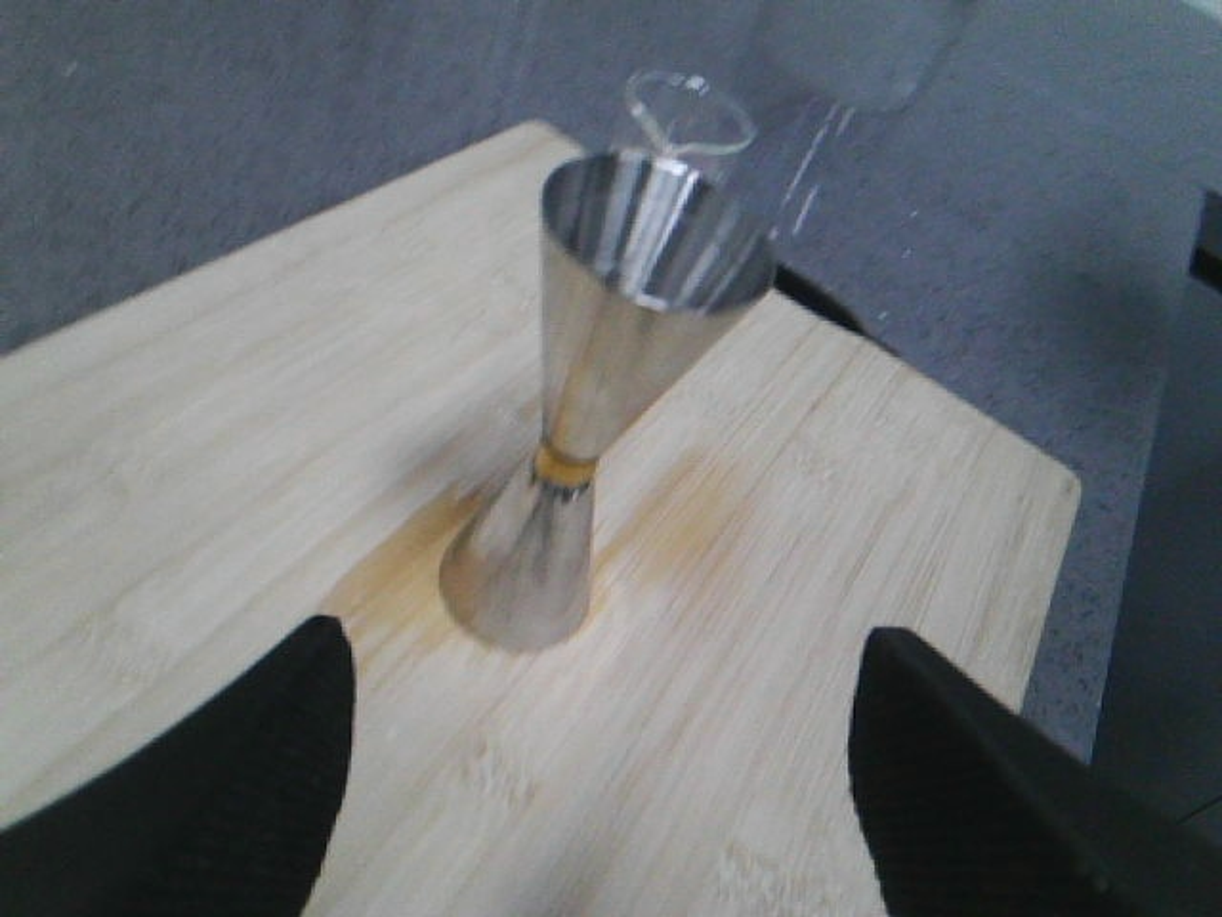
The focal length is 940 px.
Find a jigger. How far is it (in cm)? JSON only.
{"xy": [655, 262], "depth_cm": 20.4}
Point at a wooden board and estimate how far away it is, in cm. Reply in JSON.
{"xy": [252, 449], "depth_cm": 25.8}
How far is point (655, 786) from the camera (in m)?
0.228
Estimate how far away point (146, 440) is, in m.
0.249
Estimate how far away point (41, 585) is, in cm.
21.3
